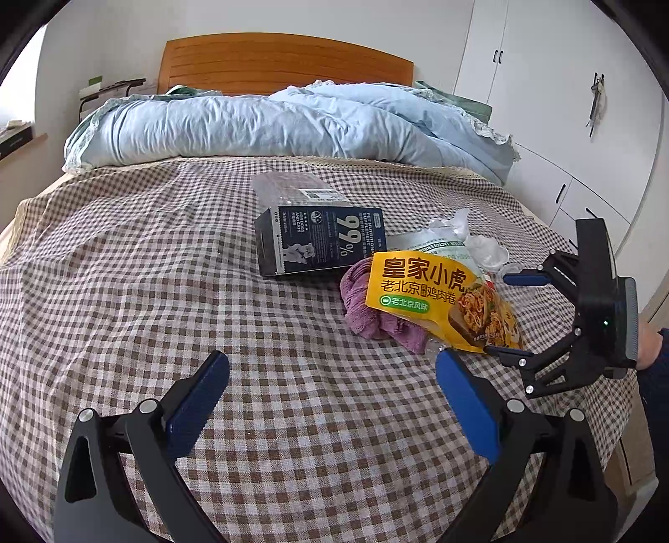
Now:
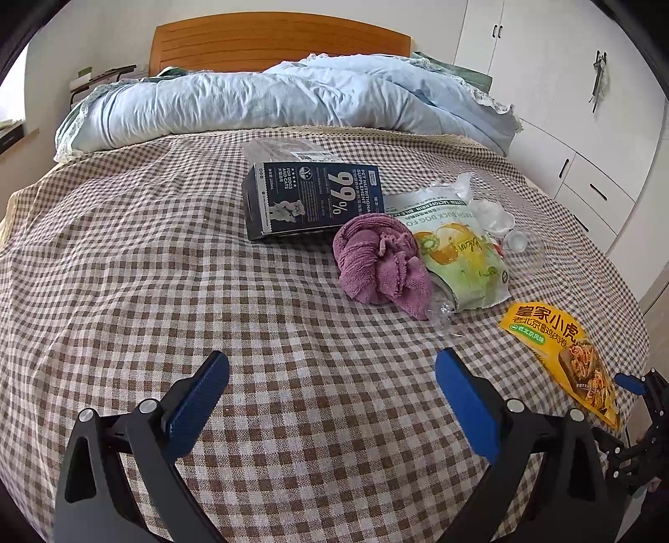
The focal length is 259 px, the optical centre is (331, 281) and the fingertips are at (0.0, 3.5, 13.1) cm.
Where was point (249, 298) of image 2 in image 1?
[264, 334]
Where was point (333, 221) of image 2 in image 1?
[340, 262]
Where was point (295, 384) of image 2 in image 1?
[308, 411]
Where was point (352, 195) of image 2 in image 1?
[358, 238]
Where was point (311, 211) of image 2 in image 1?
[321, 253]
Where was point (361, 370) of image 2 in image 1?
[364, 400]
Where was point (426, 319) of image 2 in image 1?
[422, 353]
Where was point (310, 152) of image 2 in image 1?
[318, 190]
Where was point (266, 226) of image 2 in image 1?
[280, 267]
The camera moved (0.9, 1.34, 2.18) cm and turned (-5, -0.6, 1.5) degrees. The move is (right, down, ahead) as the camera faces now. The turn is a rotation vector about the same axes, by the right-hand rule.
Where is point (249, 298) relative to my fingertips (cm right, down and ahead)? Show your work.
Match in image 1: (264, 334)
Lens distortion: small
Corrected for the turn = (264, 334) rotated by (5, 0.6, -1.5) degrees = (269, 312)
Parallax in x = 269 - 249 = 20 px
Pixels from centre = 269 - 331 = -62 px
Depth = (focal length · move right - pixels from centre · move ahead) / parallax = (259 · 0.9 - (-62) · 2.18) / 20 = (233.1 - (-135.16)) / 20 = 368.26 / 20 = 18.4 cm
Right of the camera ≈ -6.0 cm
Down from the camera ≈ 1.3 cm
From the fingertips = (right, down, depth) - fingertips = (-6.0, 1.3, 18.4) - (0.0, 3.5, 13.1) = (-6.0, -2.2, 5.3) cm
Would closing now pinch that exact spot? no
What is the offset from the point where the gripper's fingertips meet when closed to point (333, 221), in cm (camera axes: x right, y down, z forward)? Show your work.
Match in image 1: (340, 262)
Lens distortion: too large to triangulate
Depth by eye ≈ 22.4 cm
Right of the camera = (x - centre x) · depth / focal length = (333 - 331) · 22.4 / 259 = 0.2 cm
Down from the camera = (y - centre y) · depth / focal length = (221 - 281) · 22.4 / 259 = -5.2 cm
From the fingertips = (right, down, depth) - fingertips = (0.2, -5.2, 22.4) - (0.0, 3.5, 13.1) = (0.2, -8.7, 9.3) cm
Would closing now pinch that exact spot? no
